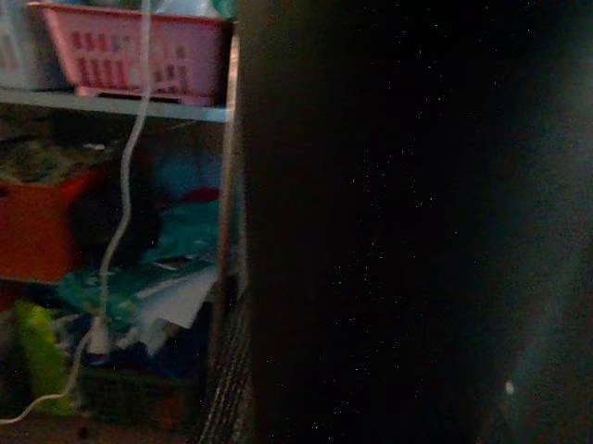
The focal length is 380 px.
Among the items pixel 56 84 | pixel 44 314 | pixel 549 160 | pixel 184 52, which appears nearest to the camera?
pixel 549 160

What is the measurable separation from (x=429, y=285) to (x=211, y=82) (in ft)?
1.86

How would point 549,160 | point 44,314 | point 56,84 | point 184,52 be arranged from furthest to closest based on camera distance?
point 44,314 → point 56,84 → point 184,52 → point 549,160

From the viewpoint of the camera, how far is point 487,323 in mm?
61

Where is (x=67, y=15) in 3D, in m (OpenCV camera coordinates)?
(-0.312, -0.277, 0.517)

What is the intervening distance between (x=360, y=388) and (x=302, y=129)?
0.05 meters

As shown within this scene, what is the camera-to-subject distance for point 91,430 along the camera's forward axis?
848mm

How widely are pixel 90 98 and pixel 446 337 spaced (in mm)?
642

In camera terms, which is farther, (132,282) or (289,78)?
(132,282)

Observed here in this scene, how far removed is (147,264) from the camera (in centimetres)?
72.0

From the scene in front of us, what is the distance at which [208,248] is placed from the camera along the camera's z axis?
29.37 inches

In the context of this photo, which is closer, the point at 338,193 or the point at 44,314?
the point at 338,193

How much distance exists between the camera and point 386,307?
0.209 ft

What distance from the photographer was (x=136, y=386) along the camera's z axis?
2.475ft

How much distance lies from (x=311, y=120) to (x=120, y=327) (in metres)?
0.67

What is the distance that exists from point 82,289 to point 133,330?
0.439 ft

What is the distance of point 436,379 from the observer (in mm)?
66

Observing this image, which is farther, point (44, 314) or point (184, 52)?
point (44, 314)

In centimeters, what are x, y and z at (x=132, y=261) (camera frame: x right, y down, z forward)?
(-30.8, 8.3, 71.3)

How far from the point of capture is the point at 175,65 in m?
0.54

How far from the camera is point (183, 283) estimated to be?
26.66 inches

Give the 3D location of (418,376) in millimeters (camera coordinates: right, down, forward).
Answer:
(22, 28, 67)

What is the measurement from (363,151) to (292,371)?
42 millimetres
